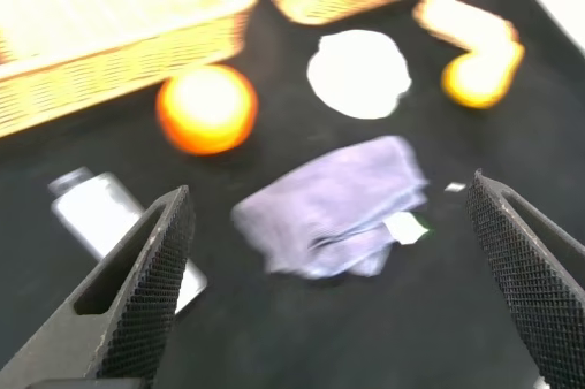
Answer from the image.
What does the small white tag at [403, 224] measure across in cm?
3.3 centimeters
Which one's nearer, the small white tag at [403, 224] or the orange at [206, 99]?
the orange
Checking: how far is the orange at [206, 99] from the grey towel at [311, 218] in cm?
12.8 centimeters
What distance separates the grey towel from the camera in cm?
31.9 centimeters
